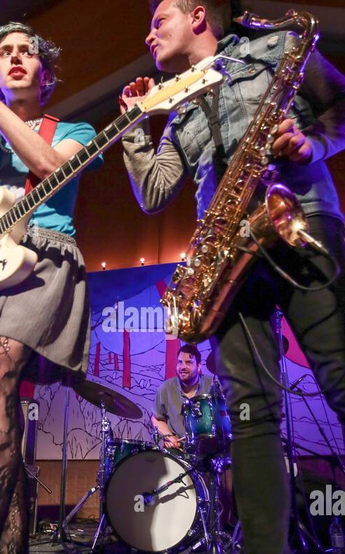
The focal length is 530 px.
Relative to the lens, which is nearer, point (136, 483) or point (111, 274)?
point (136, 483)

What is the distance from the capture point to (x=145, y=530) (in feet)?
15.8

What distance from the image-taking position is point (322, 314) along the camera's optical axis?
186 centimetres

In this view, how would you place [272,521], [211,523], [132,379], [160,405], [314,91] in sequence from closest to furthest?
[272,521]
[314,91]
[211,523]
[160,405]
[132,379]

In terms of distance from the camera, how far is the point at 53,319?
2041 millimetres

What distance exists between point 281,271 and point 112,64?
7100 millimetres

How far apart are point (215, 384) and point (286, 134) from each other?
4.16 metres

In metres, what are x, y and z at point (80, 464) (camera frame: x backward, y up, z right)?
(-7.34, -2.73, -1.33)

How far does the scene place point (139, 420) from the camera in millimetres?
7255

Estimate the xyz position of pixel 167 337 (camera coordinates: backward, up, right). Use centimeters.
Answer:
(-724, -85, -7)

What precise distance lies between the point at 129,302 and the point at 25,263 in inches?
229

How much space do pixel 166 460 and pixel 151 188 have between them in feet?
11.4

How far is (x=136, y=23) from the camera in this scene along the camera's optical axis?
792cm

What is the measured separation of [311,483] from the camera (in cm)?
529

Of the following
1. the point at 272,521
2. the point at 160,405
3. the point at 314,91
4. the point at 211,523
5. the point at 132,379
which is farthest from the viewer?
the point at 132,379

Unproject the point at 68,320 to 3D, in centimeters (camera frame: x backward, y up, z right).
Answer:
(-214, -18, -43)

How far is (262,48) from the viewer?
243 cm

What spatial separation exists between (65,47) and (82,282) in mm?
6273

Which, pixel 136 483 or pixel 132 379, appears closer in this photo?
pixel 136 483

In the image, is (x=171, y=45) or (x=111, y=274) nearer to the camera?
(x=171, y=45)

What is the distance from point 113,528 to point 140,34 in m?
6.66

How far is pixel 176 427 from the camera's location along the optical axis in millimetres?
6025

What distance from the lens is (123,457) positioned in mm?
5140
